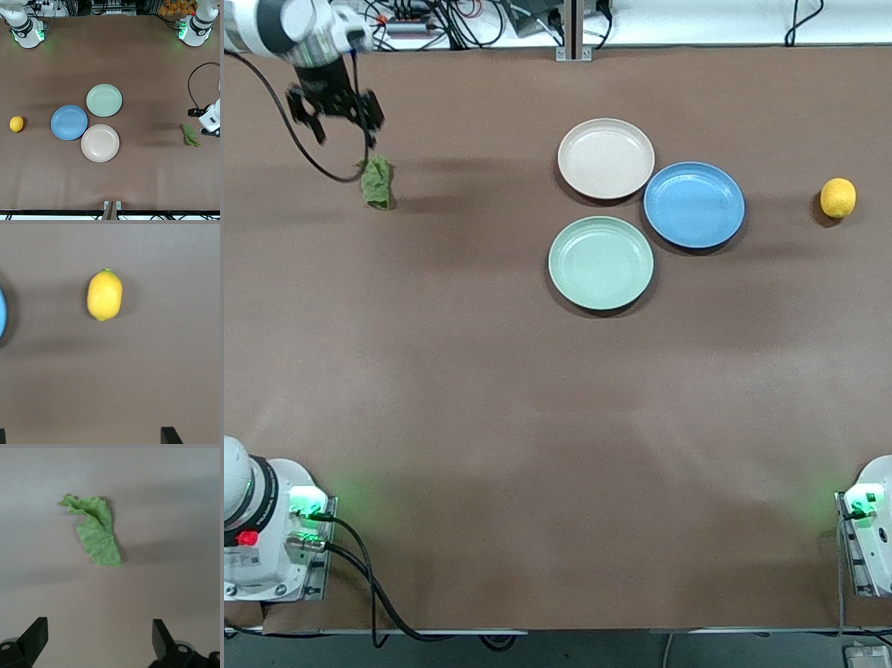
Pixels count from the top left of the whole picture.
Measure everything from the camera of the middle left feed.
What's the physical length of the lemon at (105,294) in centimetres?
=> 9.5 cm
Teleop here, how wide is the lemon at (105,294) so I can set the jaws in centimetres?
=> 5.9 cm
